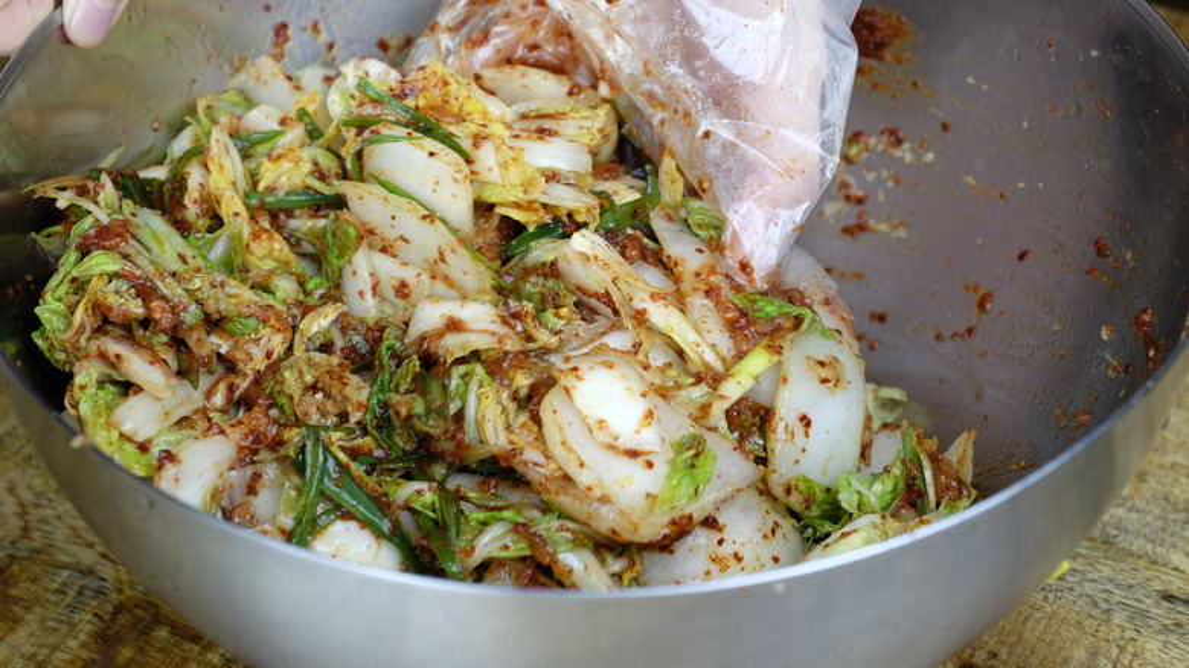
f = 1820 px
Q1. What distance is the white cabbage stem seen at x=816, y=414 from the camera at?
A1. 20.5 inches

Q2. Find the distance between the white cabbage stem seen at x=816, y=414 and pixel x=836, y=80.
A2. 4.2 inches

Q3. Depth to pixel x=554, y=266, please.
A3. 21.3 inches

